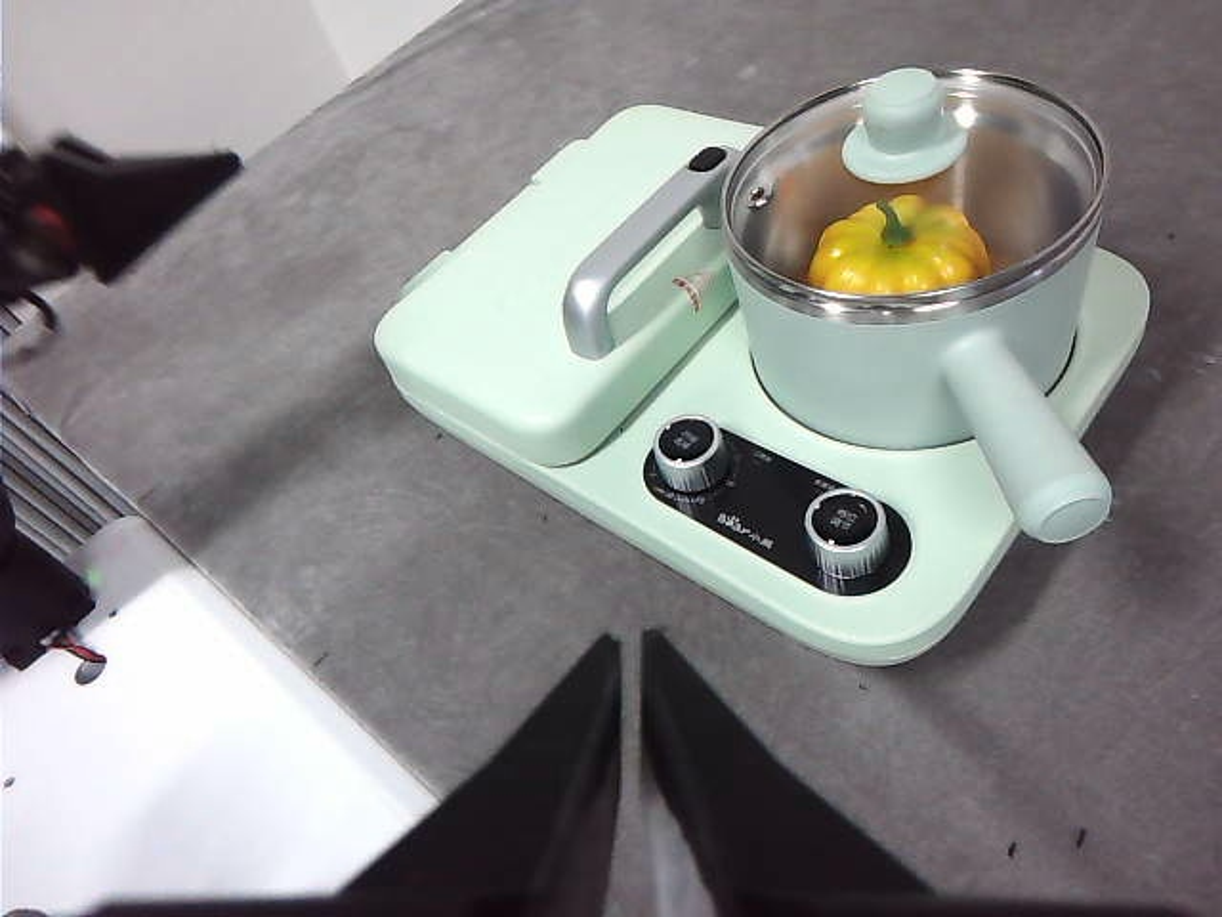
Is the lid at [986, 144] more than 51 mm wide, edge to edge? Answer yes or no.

Yes

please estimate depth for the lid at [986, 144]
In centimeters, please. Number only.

38

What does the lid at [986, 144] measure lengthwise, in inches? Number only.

6

